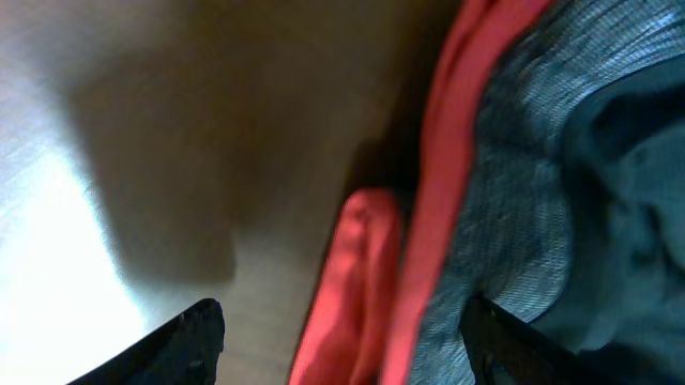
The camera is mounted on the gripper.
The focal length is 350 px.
Query: Estimate the distance between the camera and the point at column 440, row 152. I need it in m. Leave out the unit.
Result: 0.097
Query: Roughly how far is the point at column 75, row 138 from the point at column 410, row 110 in the actual scene? I need it in m. Leave out the unit.
Result: 0.090
Query: Estimate how far from the lens the point at column 427, row 262 is. I need it in m. Leave out the unit.
Result: 0.100
